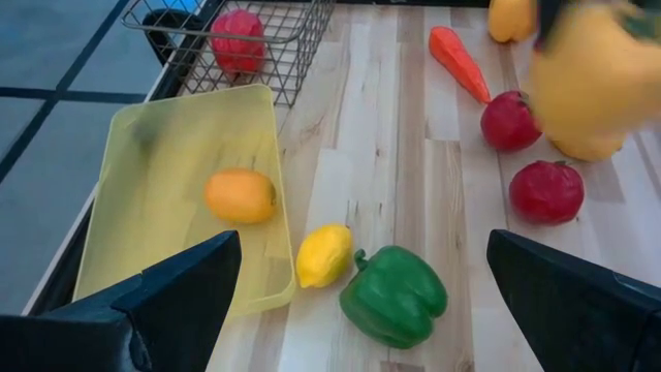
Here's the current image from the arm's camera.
For pointing at the carrot located at x=448, y=52, the required shift in the wrist image is up.
The separation between the fingertips and the yellow lemon located at x=326, y=247 measures 20.8 centimetres.
In the wrist camera view, aligning the jaws with the green pepper located at x=394, y=298 takes a move of 3.7 centimetres right and 11.4 centimetres down.
Measured against the claw, the carrot located at x=448, y=52 lies right.
The approach-axis offset between the TCP and the green pepper located at x=394, y=298 is 12.2 centimetres.
